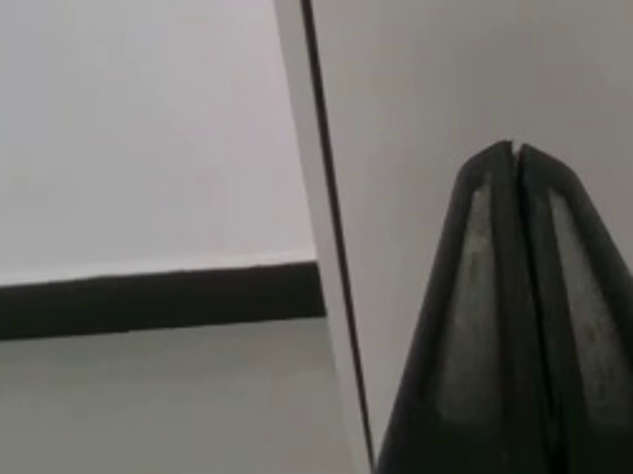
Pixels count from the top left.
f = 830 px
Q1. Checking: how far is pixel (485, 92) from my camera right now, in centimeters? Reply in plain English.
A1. Measured from the camera, pixel (485, 92) is 34.9 cm away.

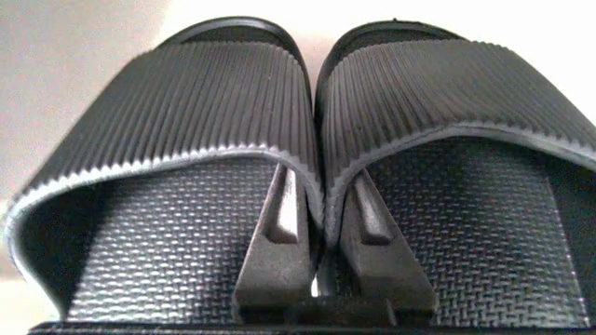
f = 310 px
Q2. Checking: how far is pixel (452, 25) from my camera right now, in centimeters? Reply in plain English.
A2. Measured from the camera, pixel (452, 25) is 23.9 cm away.

